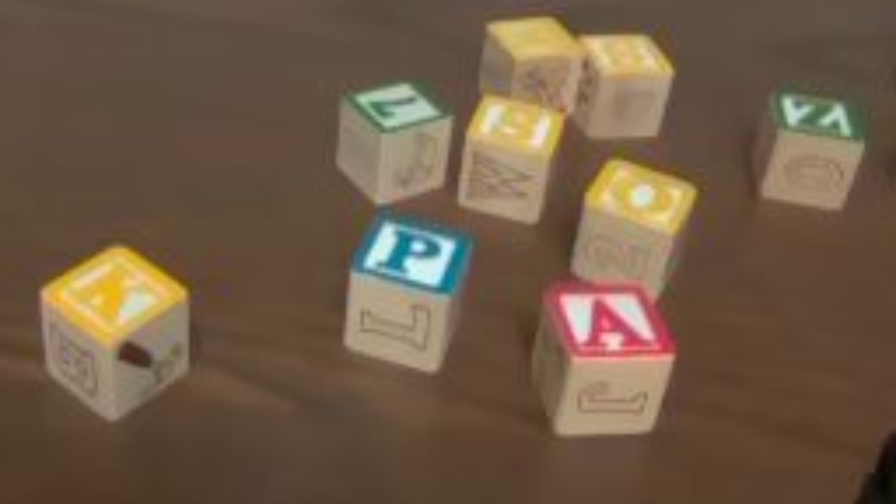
### To shift a zoomed-in viewing window from the wooden block located at x=113, y=306 over to the cube located at x=407, y=274, would the window move left or right?
right

### Going to the wooden block located at x=113, y=306 after the cube located at x=407, y=274, would the gripper head left or right?
left

### Using top-left origin pixel coordinates, which of the wooden block located at x=113, y=306 or the yellow block located at x=649, y=197 has the minimum vertical coordinate?
the yellow block

